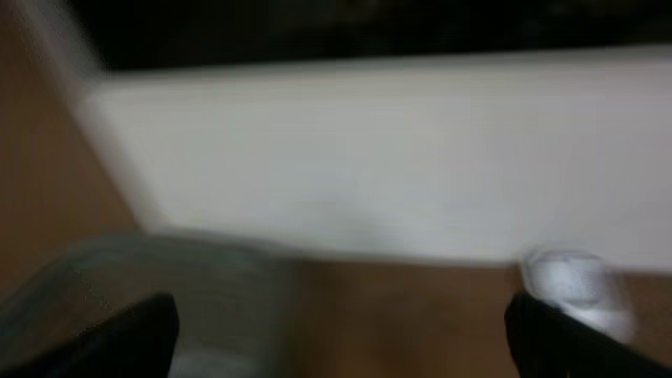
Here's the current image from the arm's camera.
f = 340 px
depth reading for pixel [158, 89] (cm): 55.5
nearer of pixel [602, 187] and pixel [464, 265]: pixel [602, 187]
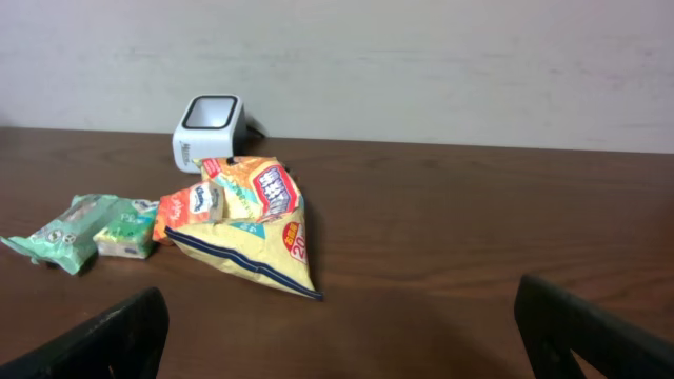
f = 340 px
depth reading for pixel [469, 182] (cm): 48.5
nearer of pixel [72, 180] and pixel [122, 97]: pixel [72, 180]
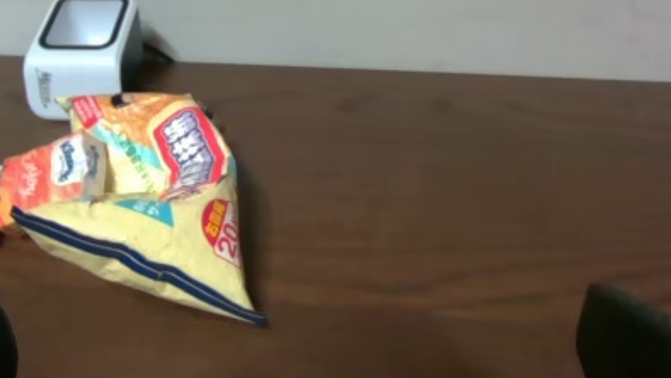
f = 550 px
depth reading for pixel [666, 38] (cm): 57.6
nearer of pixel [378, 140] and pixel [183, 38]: pixel [378, 140]
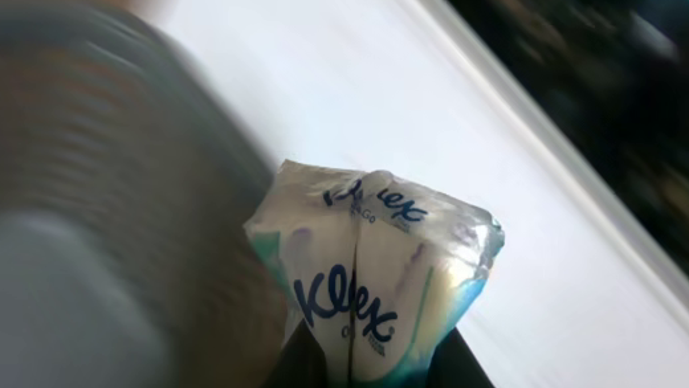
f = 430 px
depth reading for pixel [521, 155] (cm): 46.5
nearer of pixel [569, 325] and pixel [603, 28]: pixel [569, 325]
